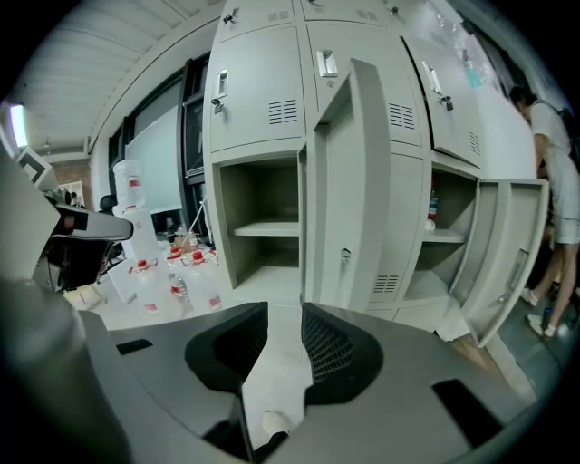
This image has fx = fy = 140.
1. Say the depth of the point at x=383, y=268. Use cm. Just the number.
32.9
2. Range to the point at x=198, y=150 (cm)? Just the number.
118.7
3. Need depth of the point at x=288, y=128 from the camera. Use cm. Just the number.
27.2
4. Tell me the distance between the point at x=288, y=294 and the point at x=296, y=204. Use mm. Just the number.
475
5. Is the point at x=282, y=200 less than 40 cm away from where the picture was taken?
no
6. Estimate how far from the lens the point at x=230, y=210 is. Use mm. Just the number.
433
